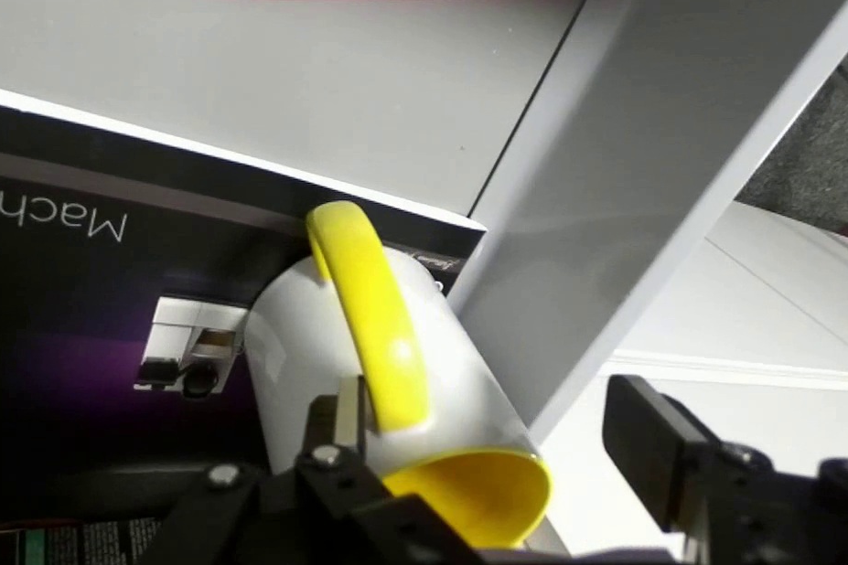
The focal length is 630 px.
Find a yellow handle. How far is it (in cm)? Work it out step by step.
Position in the image: (341, 234)
Edges: (329, 203), (414, 425)
Size in pixels = sqrt((414 - 329)^2 + (425 - 203)^2) = 238 px
Actual size: about 7.2 cm
Distance from the camera = focal length * actual size / size in pixels = 630 * 7.2 / 238 = 19.1 cm
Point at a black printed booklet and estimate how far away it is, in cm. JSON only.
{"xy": [16, 220], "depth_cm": 18.2}
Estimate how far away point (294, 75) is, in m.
0.187
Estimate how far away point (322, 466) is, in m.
0.117
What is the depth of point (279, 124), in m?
0.195
